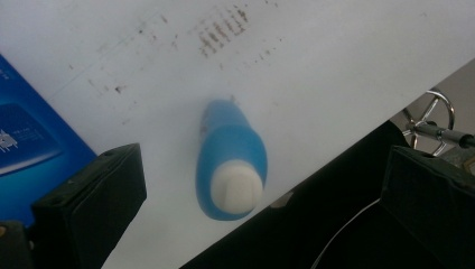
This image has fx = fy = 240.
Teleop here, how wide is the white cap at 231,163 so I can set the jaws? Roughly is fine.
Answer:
The white cap at 231,163: about 32 millimetres.
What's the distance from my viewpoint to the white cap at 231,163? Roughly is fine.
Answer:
Roughly 156 millimetres from the viewpoint.
